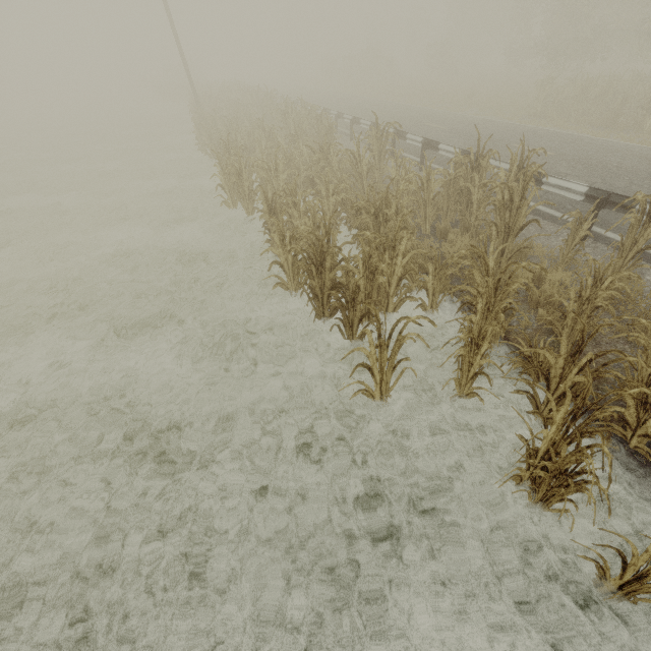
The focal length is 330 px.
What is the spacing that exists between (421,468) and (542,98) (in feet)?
69.4

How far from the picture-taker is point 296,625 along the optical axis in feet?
9.82

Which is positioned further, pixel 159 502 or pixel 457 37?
pixel 457 37

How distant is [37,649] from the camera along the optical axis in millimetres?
3014

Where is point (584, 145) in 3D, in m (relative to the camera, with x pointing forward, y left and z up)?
(11.56, -9.20, 6.38)

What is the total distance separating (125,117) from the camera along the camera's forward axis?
31906 millimetres

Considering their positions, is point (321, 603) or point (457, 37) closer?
point (321, 603)

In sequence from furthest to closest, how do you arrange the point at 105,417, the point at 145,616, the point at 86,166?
the point at 86,166 > the point at 105,417 > the point at 145,616

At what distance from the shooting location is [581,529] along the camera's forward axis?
11.0ft

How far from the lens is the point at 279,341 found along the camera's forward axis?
19.5 feet

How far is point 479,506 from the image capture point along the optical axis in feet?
11.8

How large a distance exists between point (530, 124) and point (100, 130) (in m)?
30.6

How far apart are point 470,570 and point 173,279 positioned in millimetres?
7801

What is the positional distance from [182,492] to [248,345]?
2.58m

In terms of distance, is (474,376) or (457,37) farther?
(457,37)

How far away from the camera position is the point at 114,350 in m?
6.11

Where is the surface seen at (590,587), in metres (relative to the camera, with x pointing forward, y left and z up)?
(3.02, -2.45, -2.43)

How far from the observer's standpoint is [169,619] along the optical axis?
3.10 metres

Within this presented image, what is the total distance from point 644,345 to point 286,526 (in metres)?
4.22

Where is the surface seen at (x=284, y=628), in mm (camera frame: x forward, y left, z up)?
(2984, 378, -2775)

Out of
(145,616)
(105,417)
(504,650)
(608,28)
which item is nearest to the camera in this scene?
(504,650)

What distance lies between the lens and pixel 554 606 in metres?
2.94
